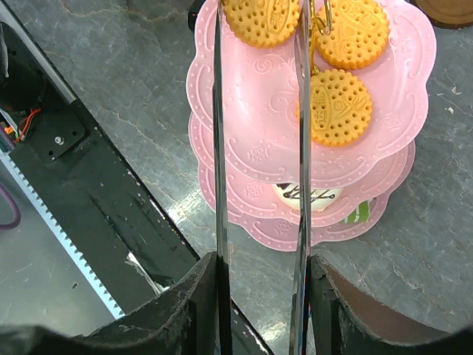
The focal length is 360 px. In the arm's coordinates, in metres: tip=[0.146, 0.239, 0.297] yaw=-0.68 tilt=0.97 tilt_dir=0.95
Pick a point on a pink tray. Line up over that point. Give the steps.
Pink tray: pixel (261, 129)
Going straight down, the gripper lands at: (285, 254)
Gap right in the image ≈ -0.008 m
Gap up in the image ≈ 0.083 m
Image right, in the arm's axes = (cos(yaw), sin(yaw)) = (cos(-0.68), sin(-0.68)) = (0.778, -0.629)
Image up, in the arm's axes = (-sin(yaw), cos(yaw)) = (0.629, 0.778)
Move = gap right × image right + gap up × image up = -0.008 × (0.778, -0.629) + 0.083 × (0.629, 0.778) = (0.046, 0.070) m
Target = tip + move = (0.146, 0.239) + (0.046, 0.070) = (0.192, 0.309) m
Distance to move = √(0.046² + 0.070²) = 0.084 m
Lined up already (within 0.02 m)? 0.084 ≥ 0.02, so no
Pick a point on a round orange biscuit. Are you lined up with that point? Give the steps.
Round orange biscuit: pixel (356, 43)
Going straight down, the gripper lands at: (285, 254)
Gap right in the image ≈ 0.052 m
Gap up in the image ≈ 0.132 m
Image right, in the arm's axes = (cos(yaw), sin(yaw)) = (cos(-0.68), sin(-0.68)) = (0.778, -0.629)
Image up, in the arm's axes = (-sin(yaw), cos(yaw)) = (0.629, 0.778)
Move = gap right × image right + gap up × image up = 0.052 × (0.778, -0.629) + 0.132 × (0.629, 0.778) = (0.123, 0.070) m
Target = tip + move = (0.146, 0.239) + (0.123, 0.070) = (0.269, 0.309) m
Distance to move = √(0.123² + 0.070²) = 0.142 m
Lined up (within 0.02 m)? 0.142 ≥ 0.02, so no
